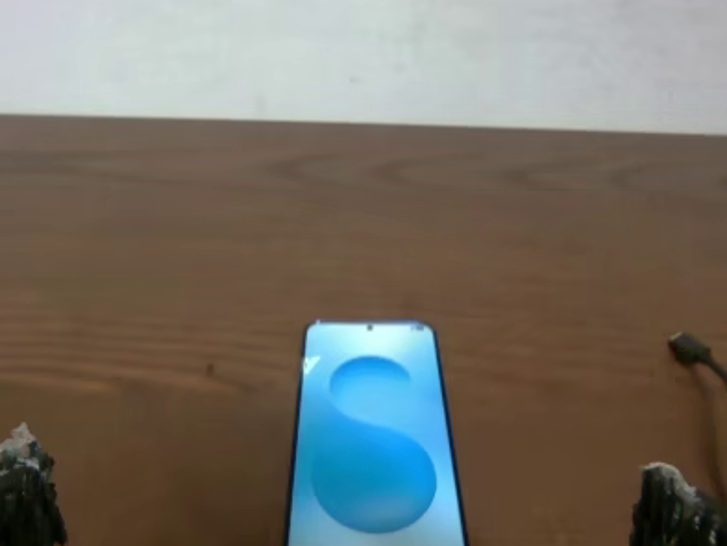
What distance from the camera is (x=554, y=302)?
1.264ft

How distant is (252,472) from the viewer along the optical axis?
0.898ft

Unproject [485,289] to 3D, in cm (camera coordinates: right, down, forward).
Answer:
(7.9, 1.1, 39.3)

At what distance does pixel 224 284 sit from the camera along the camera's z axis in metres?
0.385

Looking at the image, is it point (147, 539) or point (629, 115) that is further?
point (629, 115)

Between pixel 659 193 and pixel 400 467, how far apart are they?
1.212 ft

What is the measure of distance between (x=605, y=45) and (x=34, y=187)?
0.516m

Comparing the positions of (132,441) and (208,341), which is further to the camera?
(208,341)

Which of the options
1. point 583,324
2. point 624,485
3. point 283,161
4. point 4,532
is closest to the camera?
point 4,532

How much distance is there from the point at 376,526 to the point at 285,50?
448 millimetres

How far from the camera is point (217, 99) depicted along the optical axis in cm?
58.3

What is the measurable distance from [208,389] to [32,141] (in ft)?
1.183

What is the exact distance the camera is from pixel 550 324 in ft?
1.203

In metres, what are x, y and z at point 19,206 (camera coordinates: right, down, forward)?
(-0.261, -0.050, 0.452)

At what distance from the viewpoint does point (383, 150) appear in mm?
550

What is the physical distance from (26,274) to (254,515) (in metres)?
0.239

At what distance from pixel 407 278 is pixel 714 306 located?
199mm

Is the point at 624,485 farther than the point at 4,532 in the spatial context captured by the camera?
Yes

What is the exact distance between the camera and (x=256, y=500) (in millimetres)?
262

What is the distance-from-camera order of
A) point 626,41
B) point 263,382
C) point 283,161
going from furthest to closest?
point 626,41, point 283,161, point 263,382

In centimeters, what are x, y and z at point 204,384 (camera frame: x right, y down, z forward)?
(-8.5, 5.9, 31.7)

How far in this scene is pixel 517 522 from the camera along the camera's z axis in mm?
260

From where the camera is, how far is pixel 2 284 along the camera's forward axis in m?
0.376
